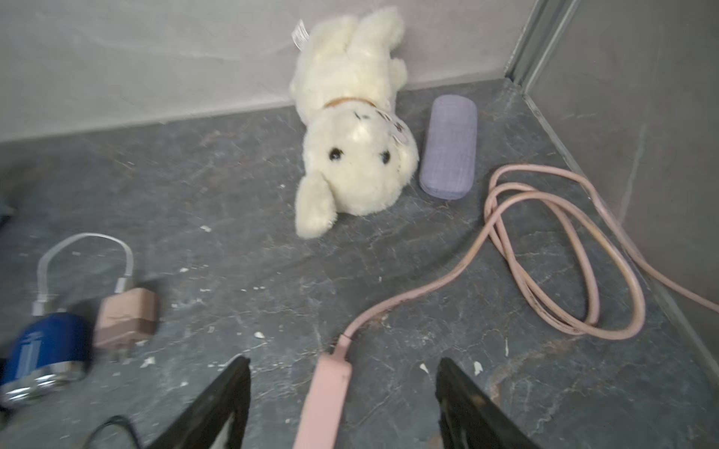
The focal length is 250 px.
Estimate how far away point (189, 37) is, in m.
0.366
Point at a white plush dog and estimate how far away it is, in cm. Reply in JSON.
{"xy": [350, 136], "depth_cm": 25.1}
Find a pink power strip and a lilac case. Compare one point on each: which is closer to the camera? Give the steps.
Pink power strip: at (327, 397), depth ≈ 19.3 cm
Lilac case: at (449, 148), depth ≈ 30.8 cm
Compare the depths: 19.3 < 30.8
Answer: pink power strip
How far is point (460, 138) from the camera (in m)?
0.313
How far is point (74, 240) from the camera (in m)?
0.329
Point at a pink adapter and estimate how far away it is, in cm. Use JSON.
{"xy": [126, 323], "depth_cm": 24.6}
